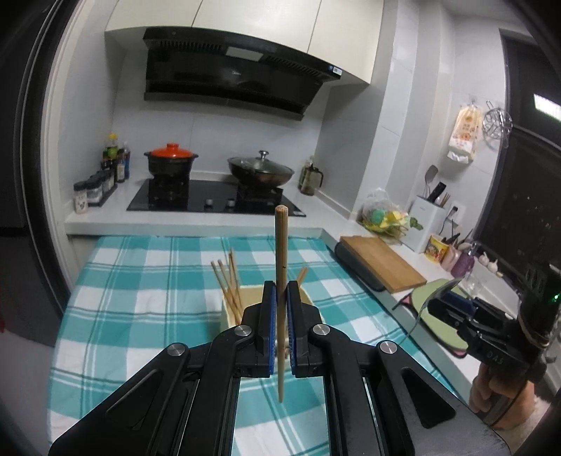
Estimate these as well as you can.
1. Estimate how far the surface at x=116, y=206 lies from the surface at x=277, y=161 in the physical scene. [centimetres]
95.1 cm
2. Has the wooden chopstick at x=281, y=253 got more than 8 cm of space between it and the camera? Write 1 for yes and 0 for no.
1
3. Compare the depth of the surface at x=272, y=270 and the surface at x=277, y=161. Which is farther?
the surface at x=277, y=161
